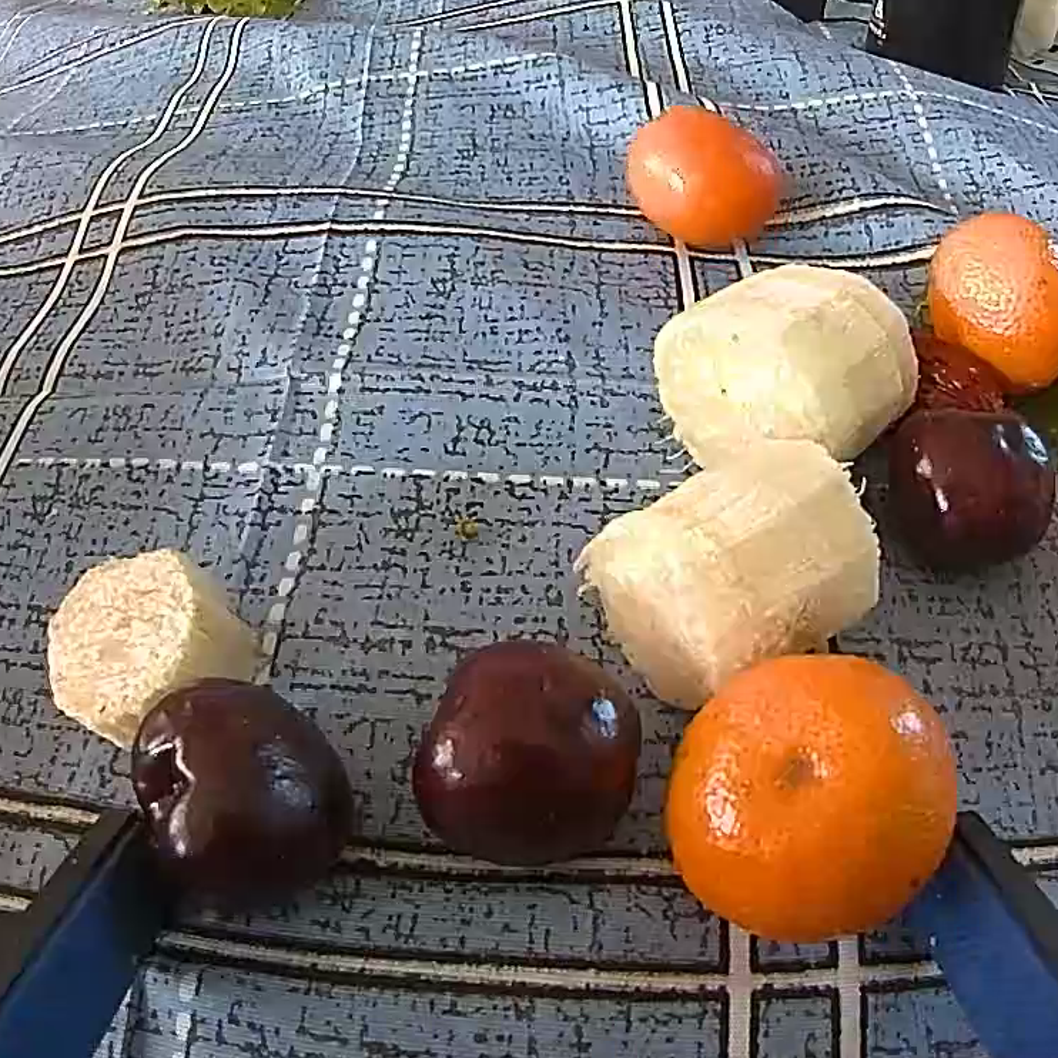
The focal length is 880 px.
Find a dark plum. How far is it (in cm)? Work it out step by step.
Position in the image: (526, 759)
Endpoints: (480, 857), (580, 658)
Size in the image = sqrt((580 - 480)^2 + (857 - 658)^2) = 223 px
Real size ≈ 2.7 cm
Depth = focal length * real size / size in the image = 880 * 2.7 / 223 = 10.7 cm
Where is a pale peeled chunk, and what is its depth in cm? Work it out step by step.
Position in the image: (756, 559)
Endpoints: (615, 638), (860, 503)
Size in the image = sqrt((860 - 615)^2 + (638 - 503)^2) = 280 px
Real size ≈ 3.8 cm
Depth = focal length * real size / size in the image = 880 * 3.8 / 280 = 11.9 cm
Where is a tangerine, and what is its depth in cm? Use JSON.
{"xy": [812, 797], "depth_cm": 8.8}
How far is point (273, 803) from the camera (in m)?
0.098
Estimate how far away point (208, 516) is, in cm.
14.6
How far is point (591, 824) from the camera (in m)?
0.102
